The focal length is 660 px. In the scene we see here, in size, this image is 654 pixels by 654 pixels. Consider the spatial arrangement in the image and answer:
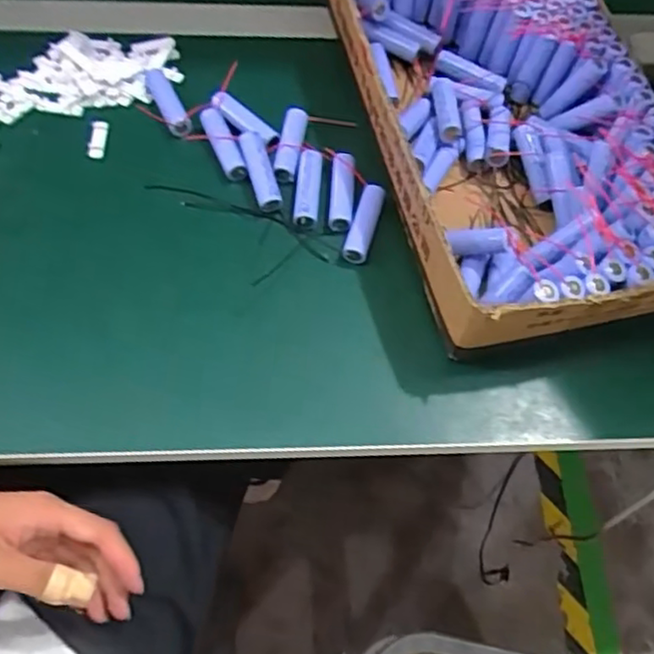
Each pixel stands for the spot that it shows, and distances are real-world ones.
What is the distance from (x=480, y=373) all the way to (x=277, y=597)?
75.5 centimetres

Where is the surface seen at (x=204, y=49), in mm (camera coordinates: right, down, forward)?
(-112, -254, 617)

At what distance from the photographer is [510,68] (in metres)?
0.566

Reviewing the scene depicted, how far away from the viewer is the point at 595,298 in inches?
16.52

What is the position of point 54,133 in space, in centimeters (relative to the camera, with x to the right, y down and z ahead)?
(-22.7, -16.1, 56.5)

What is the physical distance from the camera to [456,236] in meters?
0.481

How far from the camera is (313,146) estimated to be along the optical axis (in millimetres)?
545

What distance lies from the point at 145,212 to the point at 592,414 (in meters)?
0.375

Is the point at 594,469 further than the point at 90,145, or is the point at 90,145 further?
the point at 594,469

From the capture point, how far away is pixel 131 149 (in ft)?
1.828

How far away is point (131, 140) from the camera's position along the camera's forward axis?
56.1 cm

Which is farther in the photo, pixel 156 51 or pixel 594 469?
pixel 594 469

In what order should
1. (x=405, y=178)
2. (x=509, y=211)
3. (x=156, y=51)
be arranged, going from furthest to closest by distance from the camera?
(x=156, y=51), (x=509, y=211), (x=405, y=178)

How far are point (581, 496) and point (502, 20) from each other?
0.911 meters

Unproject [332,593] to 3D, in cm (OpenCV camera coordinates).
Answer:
(0.9, 44.0, 108.1)

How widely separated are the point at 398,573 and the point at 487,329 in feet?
2.558

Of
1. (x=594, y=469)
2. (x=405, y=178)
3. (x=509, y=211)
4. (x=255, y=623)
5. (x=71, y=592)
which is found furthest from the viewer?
(x=594, y=469)

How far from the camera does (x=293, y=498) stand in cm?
114.7

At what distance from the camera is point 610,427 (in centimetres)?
45.9

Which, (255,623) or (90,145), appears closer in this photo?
(90,145)

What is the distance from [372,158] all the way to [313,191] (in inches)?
2.23

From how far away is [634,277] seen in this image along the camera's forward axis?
437 mm

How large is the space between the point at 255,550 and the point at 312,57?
807mm
